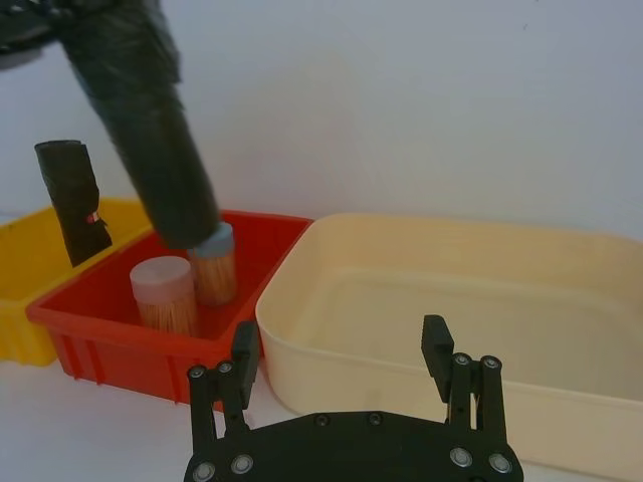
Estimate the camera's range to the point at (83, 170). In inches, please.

17.1 inches.

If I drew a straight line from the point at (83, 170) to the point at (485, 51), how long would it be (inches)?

18.2 inches.

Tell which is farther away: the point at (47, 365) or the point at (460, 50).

The point at (460, 50).

